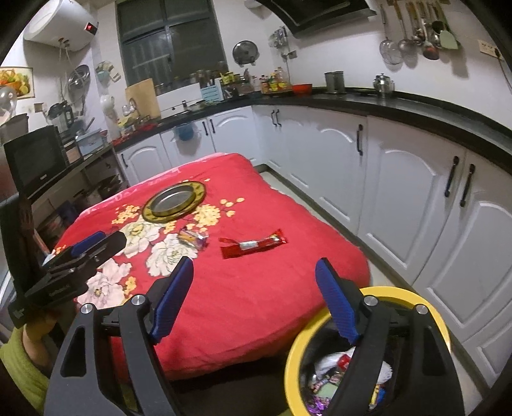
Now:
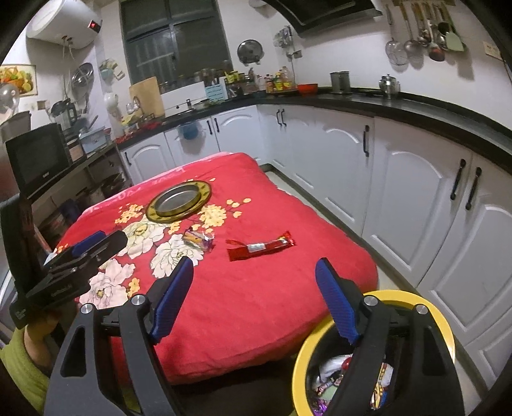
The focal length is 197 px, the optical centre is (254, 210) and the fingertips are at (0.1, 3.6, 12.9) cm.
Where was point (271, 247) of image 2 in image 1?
[263, 245]
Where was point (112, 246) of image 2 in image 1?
[111, 247]
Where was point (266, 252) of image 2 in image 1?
[258, 250]
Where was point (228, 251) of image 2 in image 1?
[221, 249]
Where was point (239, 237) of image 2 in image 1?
[232, 236]
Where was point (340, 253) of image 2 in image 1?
[332, 251]
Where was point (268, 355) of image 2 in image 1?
[260, 351]
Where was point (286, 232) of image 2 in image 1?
[278, 230]
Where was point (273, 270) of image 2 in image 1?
[265, 267]
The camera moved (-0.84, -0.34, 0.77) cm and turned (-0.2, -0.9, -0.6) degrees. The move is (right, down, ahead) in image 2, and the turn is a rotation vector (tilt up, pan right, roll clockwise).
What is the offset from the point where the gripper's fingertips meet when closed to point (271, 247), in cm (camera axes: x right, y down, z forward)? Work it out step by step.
Match in image 1: (263, 245)
Lens distortion: small
Without the rotation = (263, 245) rotated by (0.2, 0.9, 0.6) degrees = (266, 244)
Disparity in x = 266 − 271 = -5 px, too small to triangulate
Depth by eye ≈ 31.6 cm
Right of the camera ≈ 2.8 cm
Down from the camera ≈ 6.1 cm
Offset = (right, down, depth) − fingertips = (2.8, 6.1, 31.6) − (0.1, 3.6, 12.9) = (2.7, 2.5, 18.7) cm
If I closed now, would that point be between the fingertips? no
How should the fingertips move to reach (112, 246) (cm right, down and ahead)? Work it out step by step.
Match in image 1: (111, 247)
Lens distortion: too large to triangulate
Depth by eye ≈ 14.4 cm
Right of the camera ≈ -13.0 cm
Down from the camera ≈ 3.3 cm
Offset = (right, down, depth) − fingertips = (-13.0, 3.3, 14.4) − (0.1, 3.6, 12.9) = (-13.1, -0.3, 1.5) cm
If I closed now, would that point be between the fingertips? no
